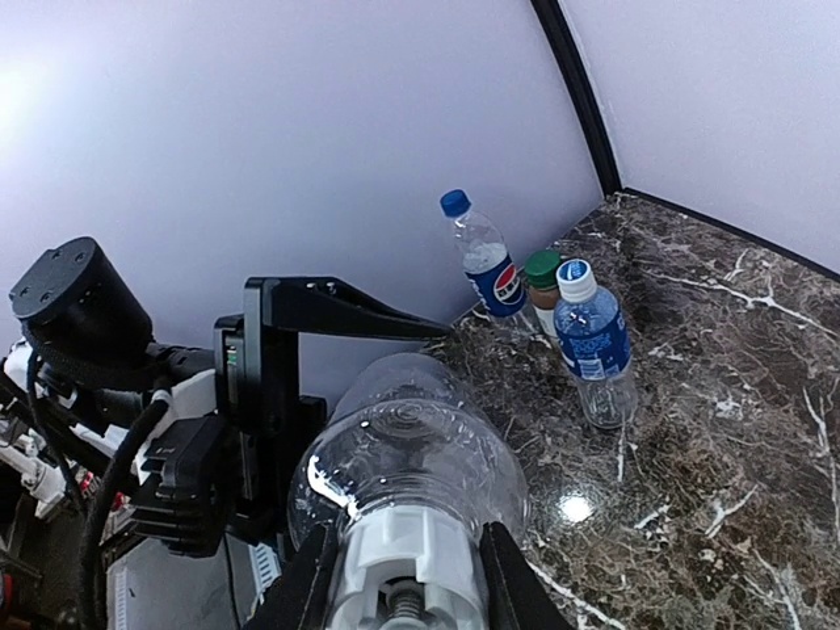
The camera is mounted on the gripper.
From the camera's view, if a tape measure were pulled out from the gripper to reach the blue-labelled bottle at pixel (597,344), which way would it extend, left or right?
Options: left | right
right

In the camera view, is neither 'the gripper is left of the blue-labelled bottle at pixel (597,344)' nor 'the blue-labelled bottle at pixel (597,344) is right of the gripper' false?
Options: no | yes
yes

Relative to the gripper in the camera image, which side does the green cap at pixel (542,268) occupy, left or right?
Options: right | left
right

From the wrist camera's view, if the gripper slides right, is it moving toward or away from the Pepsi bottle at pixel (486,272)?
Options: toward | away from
toward

